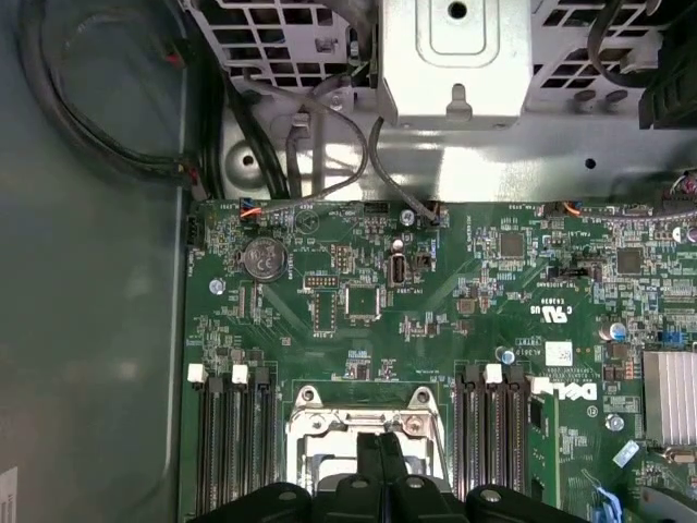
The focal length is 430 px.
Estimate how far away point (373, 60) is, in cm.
15.8
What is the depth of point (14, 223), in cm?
11.0
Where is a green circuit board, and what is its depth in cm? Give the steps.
Position in the image: (364, 302)
Endpoints: (184, 361), (640, 361)
Span in pixels = 640 - 184 = 456 px
True span ≈ 22.4 cm
Distance from the camera = focal length · true span / span in pixels = 430 · 22.4 / 456 = 21.1 cm
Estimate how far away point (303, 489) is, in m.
0.100
